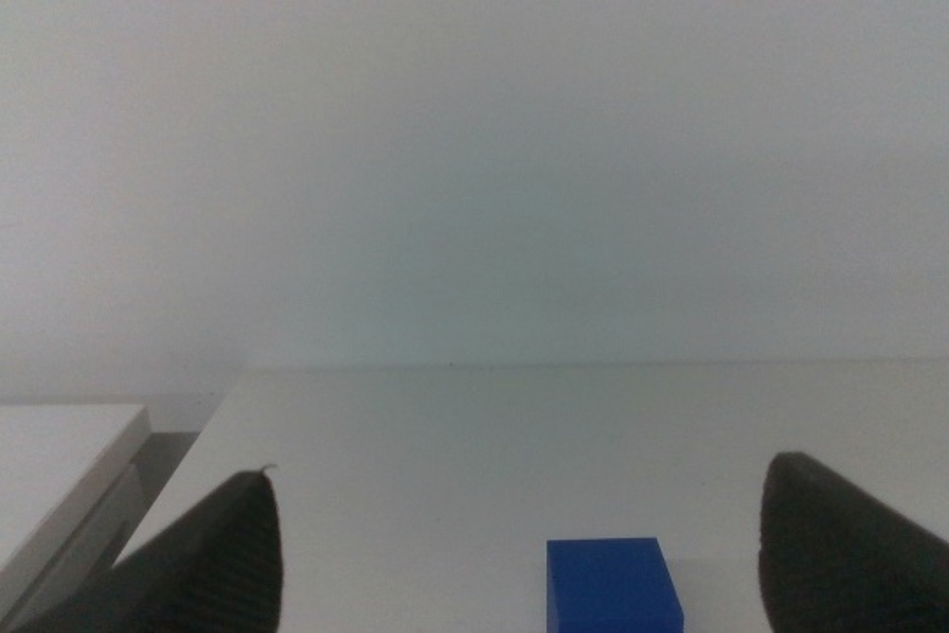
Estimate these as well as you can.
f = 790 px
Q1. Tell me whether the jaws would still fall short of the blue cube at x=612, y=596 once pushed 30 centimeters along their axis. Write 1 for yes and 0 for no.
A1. 0

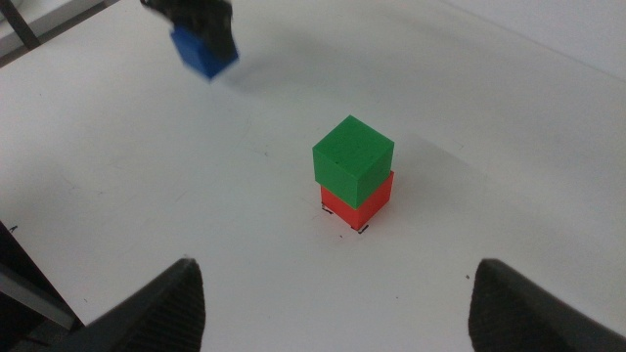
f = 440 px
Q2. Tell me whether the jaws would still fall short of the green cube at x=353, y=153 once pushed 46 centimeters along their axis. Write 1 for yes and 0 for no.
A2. 0

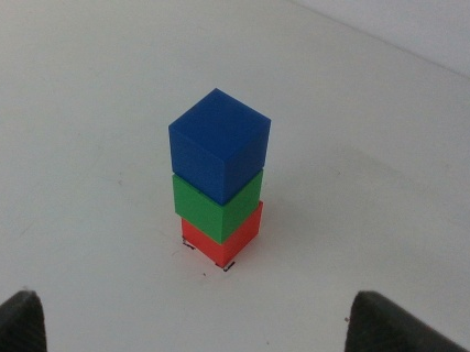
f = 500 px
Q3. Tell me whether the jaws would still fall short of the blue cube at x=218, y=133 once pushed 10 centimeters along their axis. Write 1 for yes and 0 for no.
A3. 1

